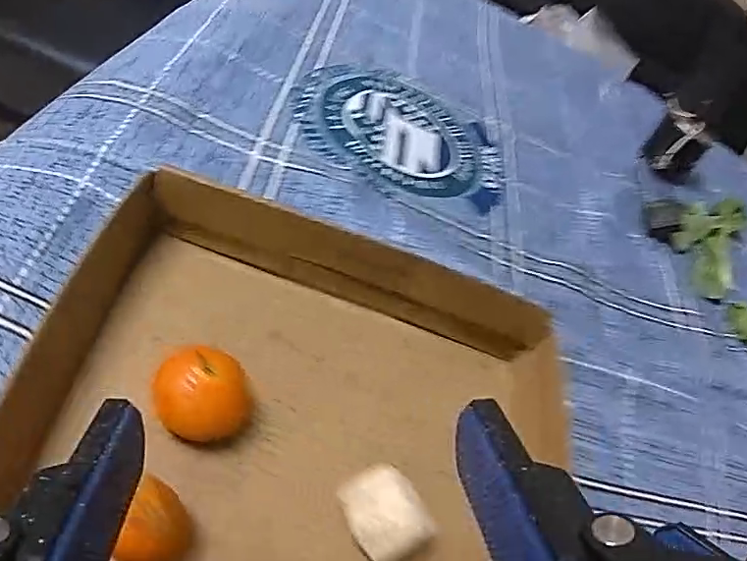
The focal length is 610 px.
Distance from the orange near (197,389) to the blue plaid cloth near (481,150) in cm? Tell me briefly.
It comes to 30.2 cm.
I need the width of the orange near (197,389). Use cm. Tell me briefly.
Something like 3.4 cm.
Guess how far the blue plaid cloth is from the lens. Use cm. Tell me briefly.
About 42.4 cm.
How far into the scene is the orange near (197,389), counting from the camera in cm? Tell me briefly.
Estimated at 20.3 cm.
